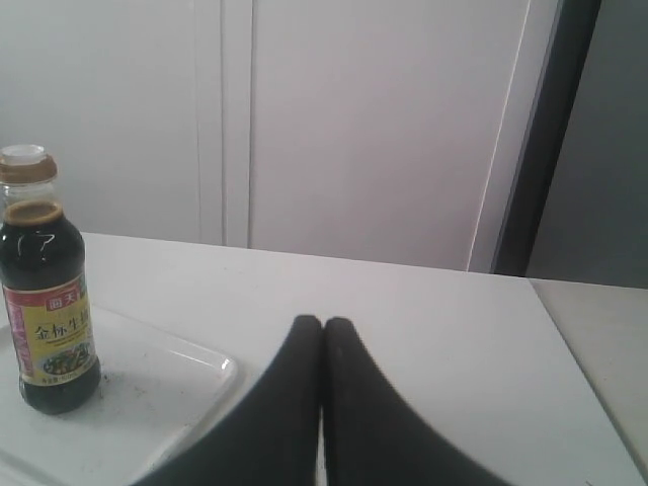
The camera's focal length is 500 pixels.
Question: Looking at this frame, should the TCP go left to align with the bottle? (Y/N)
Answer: Y.

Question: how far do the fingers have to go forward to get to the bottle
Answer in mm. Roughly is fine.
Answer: 256 mm.

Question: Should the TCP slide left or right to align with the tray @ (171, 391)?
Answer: Left.

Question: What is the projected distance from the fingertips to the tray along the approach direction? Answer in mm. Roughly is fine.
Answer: 295 mm.

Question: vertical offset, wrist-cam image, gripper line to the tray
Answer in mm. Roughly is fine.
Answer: Down: 248 mm.

